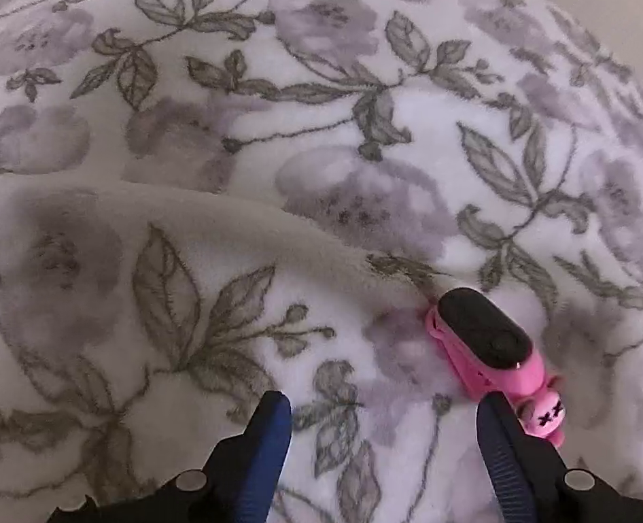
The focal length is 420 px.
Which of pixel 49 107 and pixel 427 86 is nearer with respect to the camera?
pixel 49 107

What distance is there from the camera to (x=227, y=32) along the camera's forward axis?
0.638ft

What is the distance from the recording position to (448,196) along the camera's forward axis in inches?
7.29

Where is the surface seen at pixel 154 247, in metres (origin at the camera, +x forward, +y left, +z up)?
(0.149, 0.063, 0.006)

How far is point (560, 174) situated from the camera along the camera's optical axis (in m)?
0.21

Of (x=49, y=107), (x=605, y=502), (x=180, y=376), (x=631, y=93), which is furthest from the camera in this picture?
(x=631, y=93)

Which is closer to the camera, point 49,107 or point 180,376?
point 180,376

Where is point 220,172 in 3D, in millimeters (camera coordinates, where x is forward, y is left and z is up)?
(169, 43, 37)

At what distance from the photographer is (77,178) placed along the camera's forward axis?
0.503 feet

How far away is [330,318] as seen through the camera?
15.8 cm

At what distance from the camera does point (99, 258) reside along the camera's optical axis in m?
0.14

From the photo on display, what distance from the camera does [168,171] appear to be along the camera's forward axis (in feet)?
0.54

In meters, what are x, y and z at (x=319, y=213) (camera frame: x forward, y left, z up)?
(0.170, 0.001, 0.020)

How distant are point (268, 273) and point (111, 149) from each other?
0.09 meters

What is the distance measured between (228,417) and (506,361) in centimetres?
9.9

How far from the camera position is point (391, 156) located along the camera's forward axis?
18.6 centimetres

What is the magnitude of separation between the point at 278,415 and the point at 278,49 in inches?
6.87

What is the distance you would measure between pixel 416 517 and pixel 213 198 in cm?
14.7

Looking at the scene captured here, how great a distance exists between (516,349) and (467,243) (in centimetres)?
6.2

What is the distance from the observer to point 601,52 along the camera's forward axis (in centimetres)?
26.8

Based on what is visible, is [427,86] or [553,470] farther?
[427,86]

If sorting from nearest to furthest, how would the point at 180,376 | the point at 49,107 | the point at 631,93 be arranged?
the point at 180,376 → the point at 49,107 → the point at 631,93

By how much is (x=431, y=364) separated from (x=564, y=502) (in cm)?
9.8
